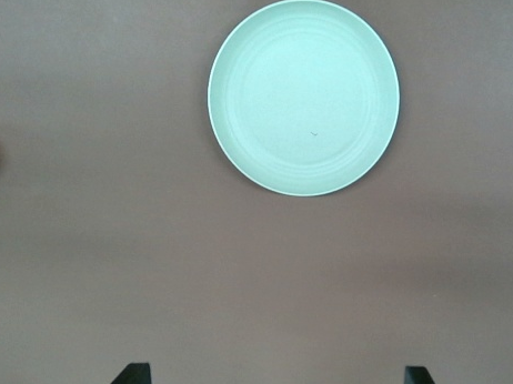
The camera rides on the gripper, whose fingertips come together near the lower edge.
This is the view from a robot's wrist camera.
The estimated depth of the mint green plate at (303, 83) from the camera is fifty-two centimetres.
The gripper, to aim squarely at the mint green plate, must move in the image up.
